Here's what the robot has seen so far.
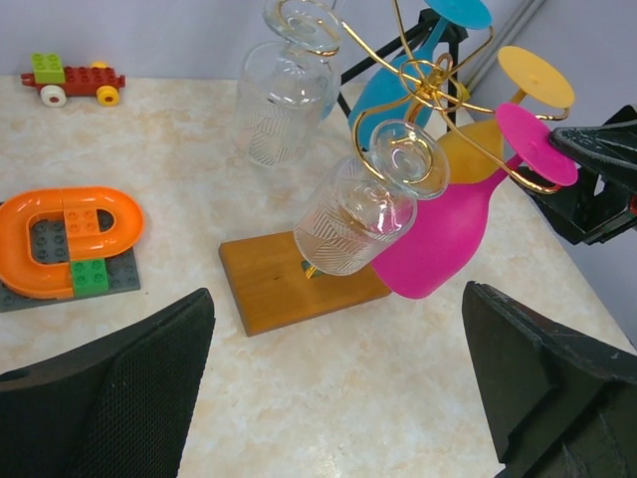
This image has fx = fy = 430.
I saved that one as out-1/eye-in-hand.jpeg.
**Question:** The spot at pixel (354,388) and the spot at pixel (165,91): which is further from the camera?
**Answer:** the spot at pixel (165,91)

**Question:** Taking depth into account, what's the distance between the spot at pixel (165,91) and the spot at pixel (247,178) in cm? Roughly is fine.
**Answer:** 20 centimeters

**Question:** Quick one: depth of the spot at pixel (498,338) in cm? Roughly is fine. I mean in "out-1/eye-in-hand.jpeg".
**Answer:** 11 centimeters

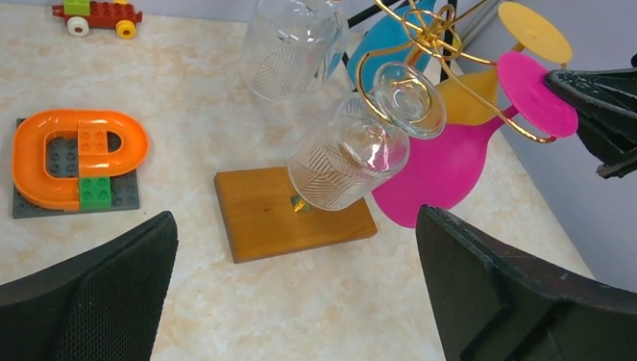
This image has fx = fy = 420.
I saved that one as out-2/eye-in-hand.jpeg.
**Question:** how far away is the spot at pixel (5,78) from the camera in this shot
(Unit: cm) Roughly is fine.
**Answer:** 50 centimeters

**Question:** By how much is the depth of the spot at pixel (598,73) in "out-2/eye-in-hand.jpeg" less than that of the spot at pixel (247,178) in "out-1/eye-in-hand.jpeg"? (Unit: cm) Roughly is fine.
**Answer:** 31 centimeters

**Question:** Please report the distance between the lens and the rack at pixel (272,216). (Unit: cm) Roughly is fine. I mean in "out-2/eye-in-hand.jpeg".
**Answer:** 54 centimeters

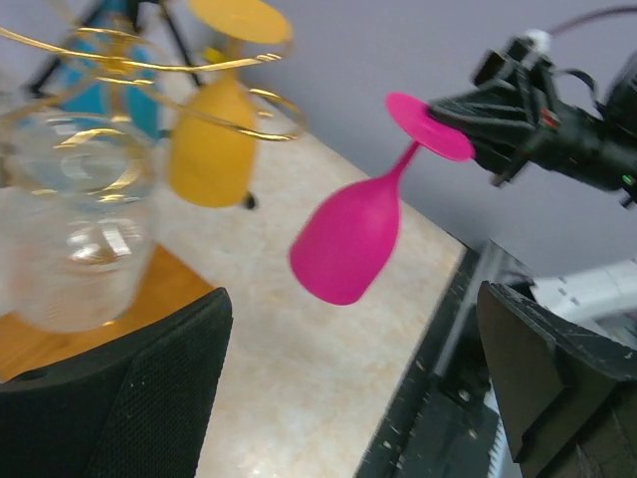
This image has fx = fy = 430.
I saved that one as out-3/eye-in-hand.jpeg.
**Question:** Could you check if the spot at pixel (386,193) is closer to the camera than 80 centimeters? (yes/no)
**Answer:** yes

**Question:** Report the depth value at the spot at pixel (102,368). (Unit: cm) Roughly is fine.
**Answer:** 8 centimeters

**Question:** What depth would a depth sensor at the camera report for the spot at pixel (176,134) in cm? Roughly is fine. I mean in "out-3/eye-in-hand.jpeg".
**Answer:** 37 centimeters

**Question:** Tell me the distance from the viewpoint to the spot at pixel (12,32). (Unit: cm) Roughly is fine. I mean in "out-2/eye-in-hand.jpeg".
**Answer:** 53 centimeters

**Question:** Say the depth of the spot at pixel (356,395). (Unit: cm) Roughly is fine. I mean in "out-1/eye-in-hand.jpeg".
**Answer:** 52 centimeters

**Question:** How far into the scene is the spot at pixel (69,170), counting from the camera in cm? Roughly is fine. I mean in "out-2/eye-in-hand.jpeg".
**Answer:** 46 centimeters

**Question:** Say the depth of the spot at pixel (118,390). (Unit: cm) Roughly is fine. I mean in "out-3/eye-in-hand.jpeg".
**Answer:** 8 centimeters

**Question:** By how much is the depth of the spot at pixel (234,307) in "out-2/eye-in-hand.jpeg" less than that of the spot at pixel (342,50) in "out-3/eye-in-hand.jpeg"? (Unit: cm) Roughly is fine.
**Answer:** 37 centimeters

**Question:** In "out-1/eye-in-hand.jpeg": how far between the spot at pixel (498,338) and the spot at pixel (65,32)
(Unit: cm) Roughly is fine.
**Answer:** 66 centimeters

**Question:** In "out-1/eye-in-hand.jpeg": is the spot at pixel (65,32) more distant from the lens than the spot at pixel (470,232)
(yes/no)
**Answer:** yes

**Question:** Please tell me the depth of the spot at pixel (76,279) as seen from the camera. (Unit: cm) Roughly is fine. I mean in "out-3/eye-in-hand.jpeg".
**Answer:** 23 centimeters

